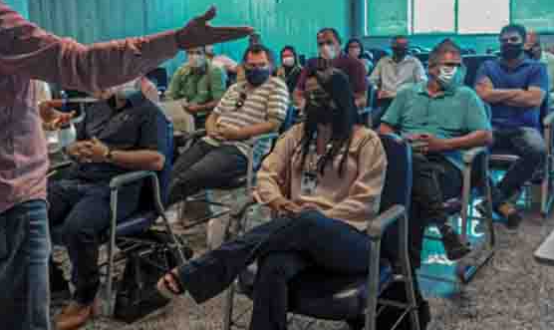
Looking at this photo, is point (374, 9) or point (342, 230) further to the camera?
point (374, 9)

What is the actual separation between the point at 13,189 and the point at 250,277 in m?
0.99

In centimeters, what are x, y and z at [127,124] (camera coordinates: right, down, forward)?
(-70, -19, 282)

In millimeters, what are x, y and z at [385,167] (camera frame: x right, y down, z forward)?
(391, 9, 2299)

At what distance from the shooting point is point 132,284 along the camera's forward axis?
110 inches

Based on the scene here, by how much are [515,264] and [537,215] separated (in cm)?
96

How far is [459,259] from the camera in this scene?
322 centimetres

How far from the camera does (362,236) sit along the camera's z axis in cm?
215

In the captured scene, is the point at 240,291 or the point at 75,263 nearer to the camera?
the point at 240,291

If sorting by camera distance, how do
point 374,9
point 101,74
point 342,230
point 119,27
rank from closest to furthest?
point 101,74, point 342,230, point 119,27, point 374,9

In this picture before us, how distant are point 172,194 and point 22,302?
2285 millimetres

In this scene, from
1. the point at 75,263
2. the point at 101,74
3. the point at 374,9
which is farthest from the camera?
the point at 374,9

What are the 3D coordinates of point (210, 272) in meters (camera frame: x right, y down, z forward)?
(-0.22, 0.35, 2.04)

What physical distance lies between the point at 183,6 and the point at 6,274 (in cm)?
768

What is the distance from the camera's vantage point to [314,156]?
96.3 inches

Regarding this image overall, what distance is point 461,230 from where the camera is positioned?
3141mm

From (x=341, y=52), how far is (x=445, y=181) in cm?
229

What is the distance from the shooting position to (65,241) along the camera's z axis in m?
2.57

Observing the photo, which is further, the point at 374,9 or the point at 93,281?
the point at 374,9

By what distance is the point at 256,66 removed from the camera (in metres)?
4.15

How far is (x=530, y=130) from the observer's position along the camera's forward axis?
13.3 feet

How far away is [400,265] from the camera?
2.29 meters

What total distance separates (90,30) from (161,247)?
4.94 metres
